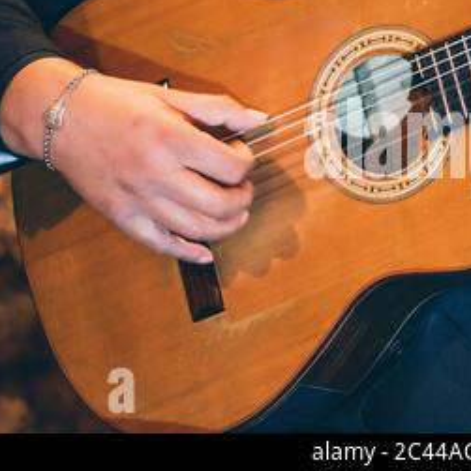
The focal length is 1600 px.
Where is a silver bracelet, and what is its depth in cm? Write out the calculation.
Position in the image: (59, 117)
Edges: (42, 160), (83, 70)
Size in the image = sqrt((83 - 42)**2 + (160 - 70)**2) = 99 px
Physical size ~ 7.0 cm
Depth = focal length * physical size / size in the image = 1600 * 7.0 / 99 = 113.1 cm
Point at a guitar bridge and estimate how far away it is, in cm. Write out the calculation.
Position in the image: (201, 289)
Edges: (194, 263), (211, 318)
Size in the image = sqrt((211 - 194)**2 + (318 - 263)**2) = 58 px
Physical size ~ 3.9 cm
Depth = focal length * physical size / size in the image = 1600 * 3.9 / 58 = 107.6 cm
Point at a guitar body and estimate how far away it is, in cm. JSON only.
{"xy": [306, 226], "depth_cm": 107.9}
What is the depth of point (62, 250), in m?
1.150
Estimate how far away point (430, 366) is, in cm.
111.9
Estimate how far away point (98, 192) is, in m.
1.106
